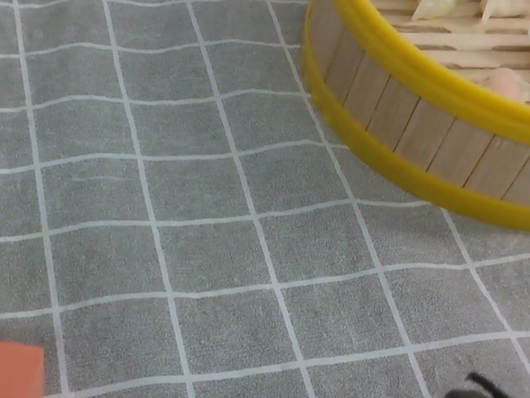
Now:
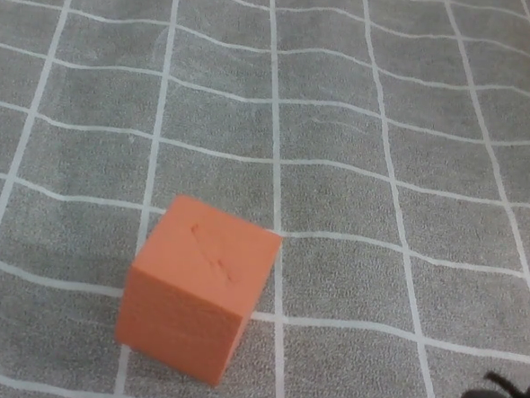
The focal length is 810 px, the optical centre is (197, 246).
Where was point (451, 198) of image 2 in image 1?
[206, 224]
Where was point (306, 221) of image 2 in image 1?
[79, 291]
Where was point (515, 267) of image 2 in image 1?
[264, 280]
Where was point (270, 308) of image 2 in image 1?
[57, 388]
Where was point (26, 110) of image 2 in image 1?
out of view
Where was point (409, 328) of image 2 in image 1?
[178, 371]
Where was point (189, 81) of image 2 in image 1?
out of view
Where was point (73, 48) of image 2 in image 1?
out of view
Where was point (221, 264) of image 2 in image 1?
out of view
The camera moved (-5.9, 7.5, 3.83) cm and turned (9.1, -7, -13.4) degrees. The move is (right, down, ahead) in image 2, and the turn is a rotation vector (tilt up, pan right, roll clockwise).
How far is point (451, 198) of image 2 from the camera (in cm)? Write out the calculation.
In image 1: (206, 224)
Lens distortion: small
Without the rotation = (206, 224) rotated by (-9.1, 7, 13.4) degrees = (295, 367)
Disparity in y = 367 - 198 = 169 px
Pixels from centre = 367 - 246 = 121 px
Depth = (focal length * move down - pixels from centre * move ahead) / disparity = (810 * 7.5 - 121 * 3.83) / 169 = (6075 - 463.43) / 169 = 5611.57 / 169 = 33.2 cm
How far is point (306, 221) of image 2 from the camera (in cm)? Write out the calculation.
In image 1: (79, 291)
Lens distortion: small
Without the rotation = (79, 291) rotated by (-9.1, 7, 13.4) degrees = (154, 402)
Disparity in y = 402 - 221 = 181 px
Pixels from centre = 402 - 246 = 156 px
Depth = (focal length * move down - pixels from centre * move ahead) / disparity = (810 * 7.5 - 156 * 3.83) / 181 = (6075 - 597.48) / 181 = 5477.52 / 181 = 30.3 cm
